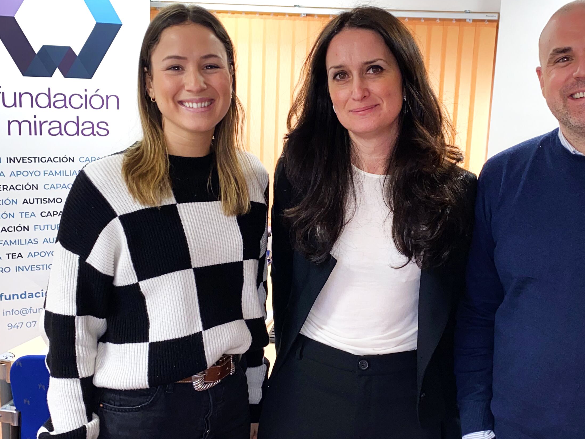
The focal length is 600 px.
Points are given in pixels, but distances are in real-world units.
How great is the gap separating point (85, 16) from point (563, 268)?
10.0 ft

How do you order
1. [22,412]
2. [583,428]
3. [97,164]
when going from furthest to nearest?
[22,412]
[97,164]
[583,428]

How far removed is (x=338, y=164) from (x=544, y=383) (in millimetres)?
685

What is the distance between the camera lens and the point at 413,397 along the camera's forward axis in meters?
1.31

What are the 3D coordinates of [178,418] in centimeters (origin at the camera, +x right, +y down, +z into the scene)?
(-23, 41, 126)

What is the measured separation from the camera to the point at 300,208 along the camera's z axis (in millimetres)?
1425

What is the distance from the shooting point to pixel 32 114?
3.42m

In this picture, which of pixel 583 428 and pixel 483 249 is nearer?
pixel 583 428

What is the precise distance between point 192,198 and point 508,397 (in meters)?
0.79

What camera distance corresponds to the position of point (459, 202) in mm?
1388

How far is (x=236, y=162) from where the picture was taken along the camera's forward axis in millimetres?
1426

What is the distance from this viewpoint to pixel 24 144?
343 centimetres

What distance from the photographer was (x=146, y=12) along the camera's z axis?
347cm

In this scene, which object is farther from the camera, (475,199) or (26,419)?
(26,419)

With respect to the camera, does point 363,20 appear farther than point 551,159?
Yes

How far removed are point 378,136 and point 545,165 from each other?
41 centimetres

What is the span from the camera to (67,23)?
3407mm

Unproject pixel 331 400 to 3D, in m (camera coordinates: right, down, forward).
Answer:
(0.09, 0.39, 1.31)

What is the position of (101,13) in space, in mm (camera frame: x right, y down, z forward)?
(-1026, -1117, 3439)

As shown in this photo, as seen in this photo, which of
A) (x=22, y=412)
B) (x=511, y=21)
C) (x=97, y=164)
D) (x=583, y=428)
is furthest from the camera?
(x=511, y=21)

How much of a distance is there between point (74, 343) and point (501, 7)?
3.11 meters

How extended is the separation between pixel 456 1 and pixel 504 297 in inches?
113

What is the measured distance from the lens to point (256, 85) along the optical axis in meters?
3.91
